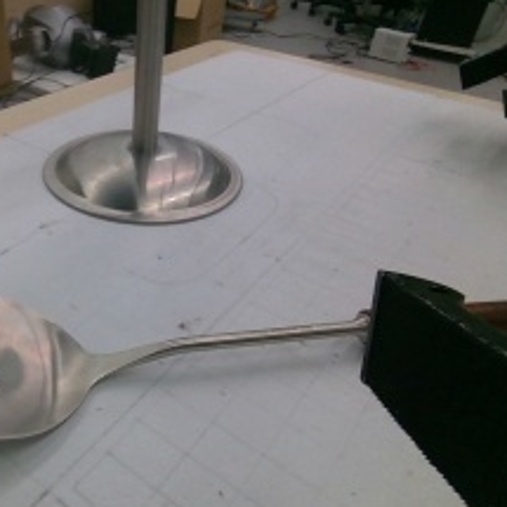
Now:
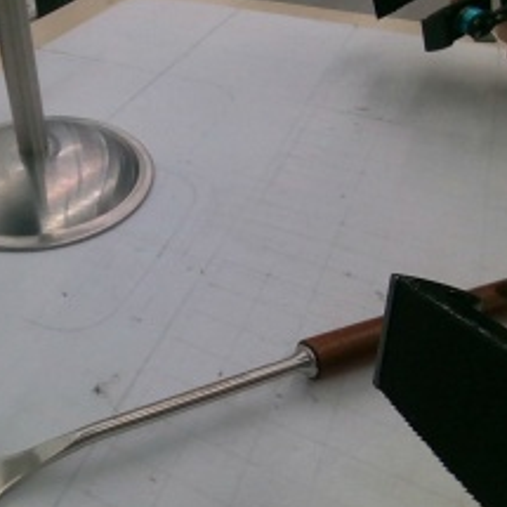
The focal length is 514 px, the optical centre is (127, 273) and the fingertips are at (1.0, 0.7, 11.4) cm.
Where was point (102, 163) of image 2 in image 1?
[196, 170]
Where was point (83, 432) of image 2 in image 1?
[169, 343]
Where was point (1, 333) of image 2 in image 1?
[105, 275]
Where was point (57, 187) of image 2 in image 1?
[157, 181]
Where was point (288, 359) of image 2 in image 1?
[348, 322]
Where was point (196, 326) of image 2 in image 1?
[269, 296]
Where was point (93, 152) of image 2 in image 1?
[188, 161]
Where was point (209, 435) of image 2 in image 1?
[273, 371]
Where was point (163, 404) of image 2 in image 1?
[237, 335]
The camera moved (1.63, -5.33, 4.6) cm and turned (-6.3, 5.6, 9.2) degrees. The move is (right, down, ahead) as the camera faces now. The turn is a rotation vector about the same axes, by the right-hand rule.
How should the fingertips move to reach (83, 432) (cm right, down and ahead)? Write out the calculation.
Match in image 1: (169, 343)
Lens distortion: small
Without the rotation = (169, 343) rotated by (6.3, -5.6, -9.2) degrees = (125, 283)
Shift in y = 283 - 432 = -149 px
Pixels from centre = 283 - 273 = 10 px
Depth = (focal length * move down - pixels from centre * move ahead) / shift = (514 * (-5.33) - 10 * 4.6) / (-149) = (-2739.62 - 46) / (-149) = -2785.62 / (-149) = 18.7 cm
Right of the camera = (x - centre x) * depth / focal length = (83 - 127) * 18.7 / 514 = -1.6 cm
Down from the camera = (y - centre y) * depth / focal length = (432 - 273) * 18.7 / 514 = 5.8 cm
Offset = (right, down, depth) - fingertips = (-1.6, 5.8, 18.7) - (1.0, 0.7, 11.4) = (-2.6, 5.1, 7.3) cm
Is that point where the fingertips would close? no
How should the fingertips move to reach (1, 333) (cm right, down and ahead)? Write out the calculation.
Match in image 1: (105, 275)
Lens distortion: small
Without the rotation = (105, 275) rotated by (6.3, -5.6, -9.2) degrees = (50, 226)
Shift in y = 226 - 333 = -107 px
Pixels from centre = 226 - 273 = -47 px
Depth = (focal length * move down - pixels from centre * move ahead) / shift = (514 * (-5.33) - (-47) * 4.6) / (-107) = (-2739.62 - (-216.2)) / (-107) = -2523.42 / (-107) = 23.6 cm
Right of the camera = (x - centre x) * depth / focal length = (1 - 127) * 23.6 / 514 = -5.8 cm
Down from the camera = (y - centre y) * depth / focal length = (333 - 273) * 23.6 / 514 = 2.8 cm
Offset = (right, down, depth) - fingertips = (-5.8, 2.8, 23.6) - (1.0, 0.7, 11.4) = (-6.8, 2.1, 12.2) cm
Is that point where the fingertips would close? no
